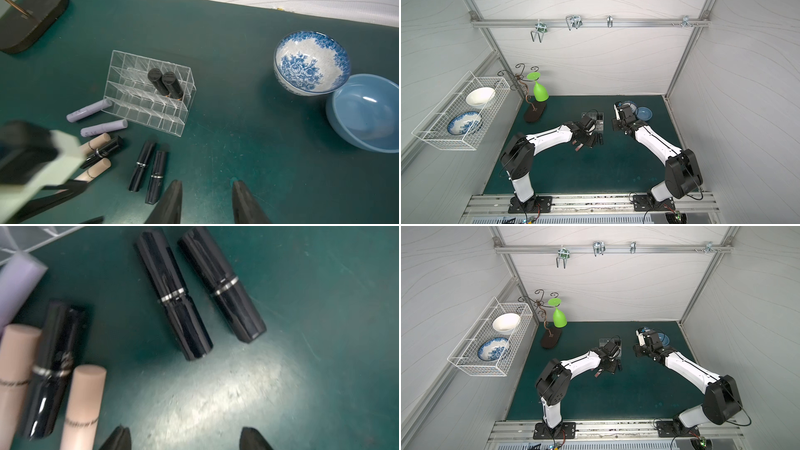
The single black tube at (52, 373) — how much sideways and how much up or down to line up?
Left: 7.6 centimetres, then up: 0.9 centimetres
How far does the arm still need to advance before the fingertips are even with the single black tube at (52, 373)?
Roughly 3.2 centimetres
